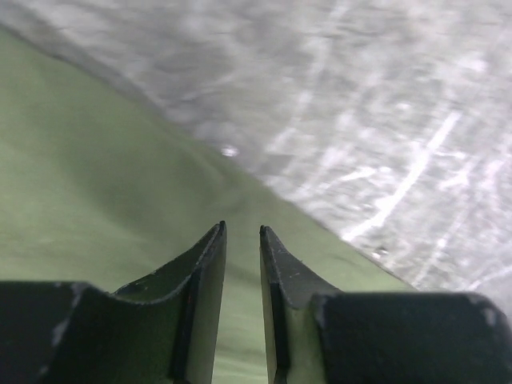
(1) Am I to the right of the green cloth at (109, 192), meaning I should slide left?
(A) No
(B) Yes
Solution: (B) Yes
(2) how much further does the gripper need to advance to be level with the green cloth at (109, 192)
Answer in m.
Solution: 0.013m
